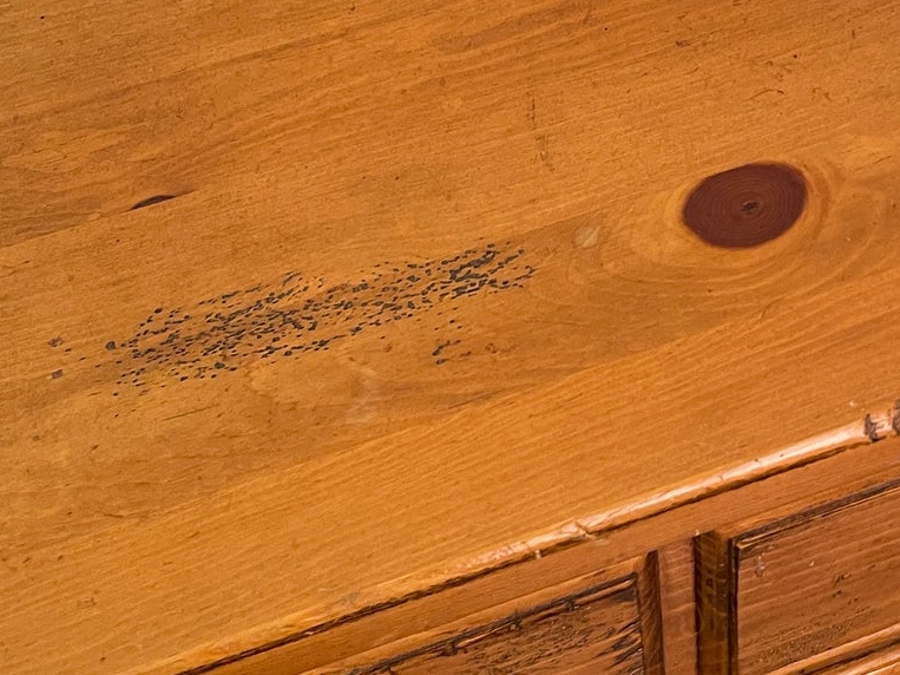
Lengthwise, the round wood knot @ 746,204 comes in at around 1.5 inches.
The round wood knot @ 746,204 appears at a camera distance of 29.6 inches.
